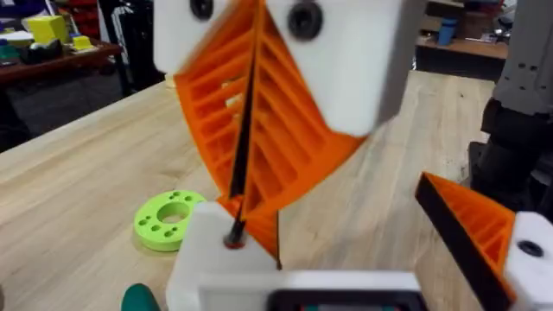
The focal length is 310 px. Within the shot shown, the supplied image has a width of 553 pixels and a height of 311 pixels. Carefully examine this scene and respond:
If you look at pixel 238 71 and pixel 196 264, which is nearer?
pixel 196 264

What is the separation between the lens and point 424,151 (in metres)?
0.54

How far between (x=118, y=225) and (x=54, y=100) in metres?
2.76

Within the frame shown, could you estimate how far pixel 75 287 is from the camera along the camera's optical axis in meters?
0.32

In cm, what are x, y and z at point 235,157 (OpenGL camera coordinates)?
(-1.7, 0.0, -14.2)

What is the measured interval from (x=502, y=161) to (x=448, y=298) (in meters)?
0.22

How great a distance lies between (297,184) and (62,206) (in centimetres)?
41.2

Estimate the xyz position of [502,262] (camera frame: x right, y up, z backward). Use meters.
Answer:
(0.098, -0.044, -0.135)

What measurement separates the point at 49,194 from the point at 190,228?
1.364 ft

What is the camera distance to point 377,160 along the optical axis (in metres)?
0.51

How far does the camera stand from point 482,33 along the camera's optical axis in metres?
1.76

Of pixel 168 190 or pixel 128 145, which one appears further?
pixel 128 145

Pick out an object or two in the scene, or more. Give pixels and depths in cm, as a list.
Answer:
- white wedge-shaped plastic holder (212, 250): 10.9 cm

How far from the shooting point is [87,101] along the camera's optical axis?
2547 mm

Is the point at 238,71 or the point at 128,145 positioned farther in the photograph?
the point at 128,145

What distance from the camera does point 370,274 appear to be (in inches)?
3.38

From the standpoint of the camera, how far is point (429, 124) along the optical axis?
0.62 metres

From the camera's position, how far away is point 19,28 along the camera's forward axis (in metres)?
1.49
